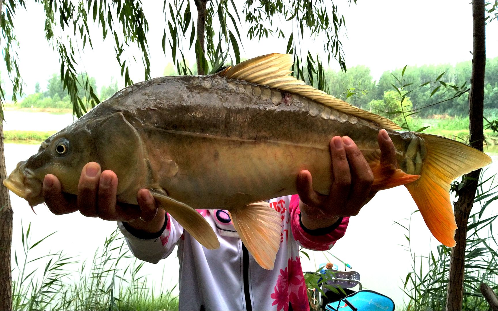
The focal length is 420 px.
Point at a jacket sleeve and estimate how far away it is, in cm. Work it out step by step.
Location: (152, 240)
Opposite edges: (126, 243), (181, 236)
Size in the image = sqrt((181 - 126)**2 + (243 - 236)**2) = 55 px
Physical size ~ 8.5 cm
Distance = focal length * physical size / size in the image = 420 * 8.5 / 55 = 64.9 cm
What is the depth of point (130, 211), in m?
0.51
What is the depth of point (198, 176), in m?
0.47
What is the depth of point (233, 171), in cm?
48.2
